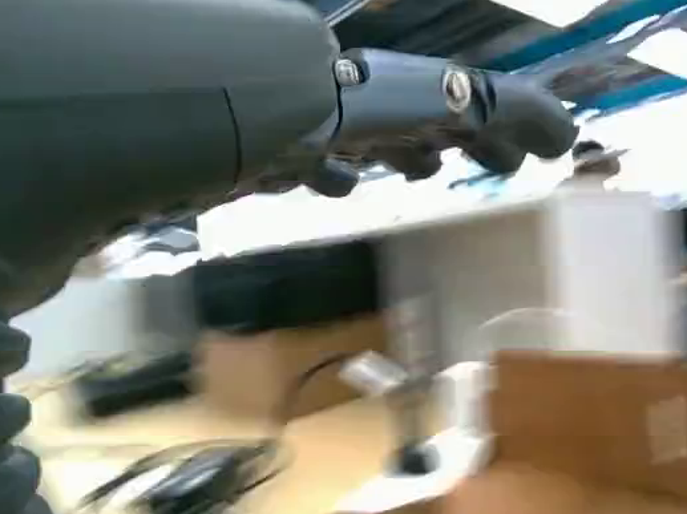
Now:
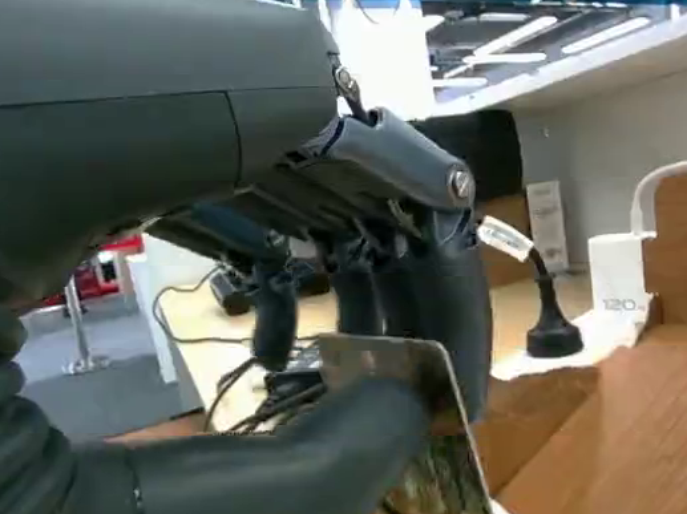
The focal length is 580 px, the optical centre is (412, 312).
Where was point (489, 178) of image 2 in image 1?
[361, 297]
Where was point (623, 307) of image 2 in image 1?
[473, 428]
